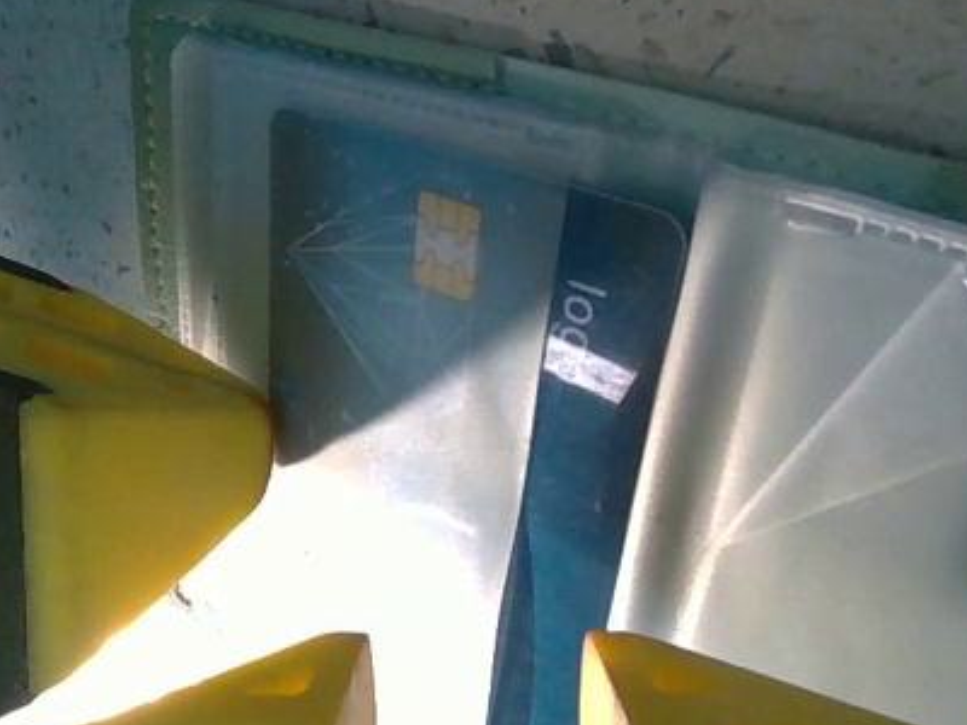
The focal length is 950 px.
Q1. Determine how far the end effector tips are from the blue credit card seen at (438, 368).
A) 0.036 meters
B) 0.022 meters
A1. A

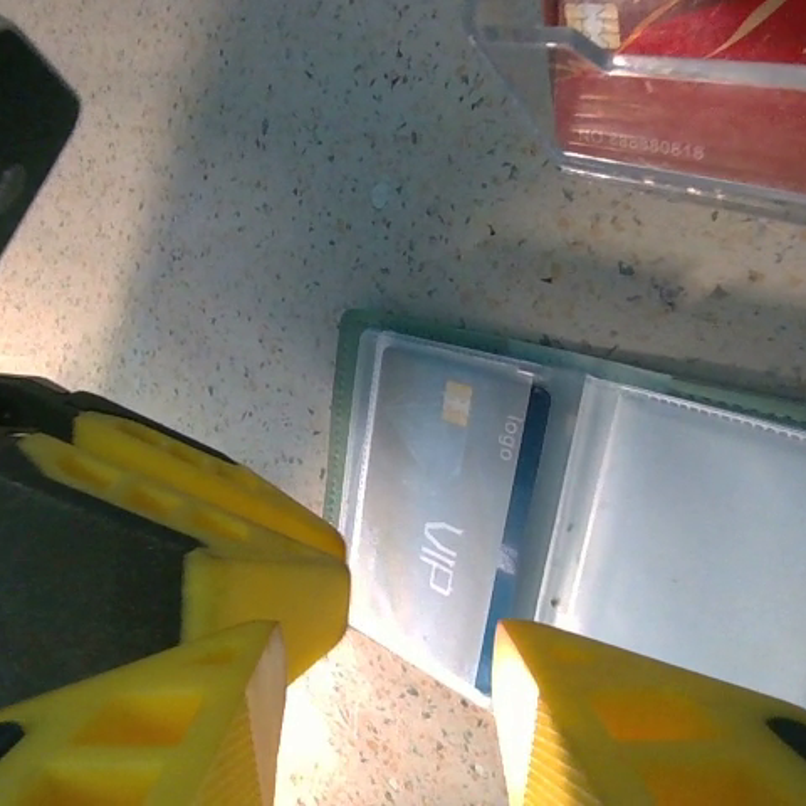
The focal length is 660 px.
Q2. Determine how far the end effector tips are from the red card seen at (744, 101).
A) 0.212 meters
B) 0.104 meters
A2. B

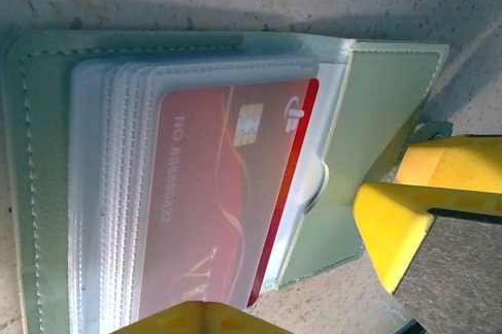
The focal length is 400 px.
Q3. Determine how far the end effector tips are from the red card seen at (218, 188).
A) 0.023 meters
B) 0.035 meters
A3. B

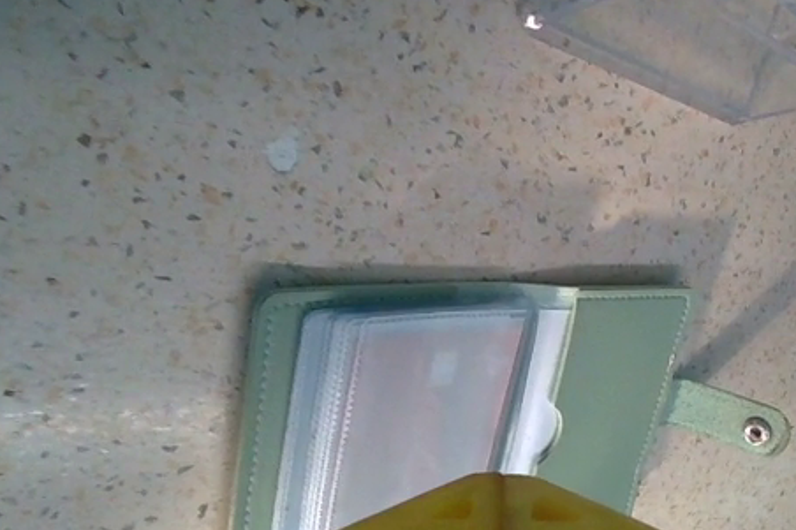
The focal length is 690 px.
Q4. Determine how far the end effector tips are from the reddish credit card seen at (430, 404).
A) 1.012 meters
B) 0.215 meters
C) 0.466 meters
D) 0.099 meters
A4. D

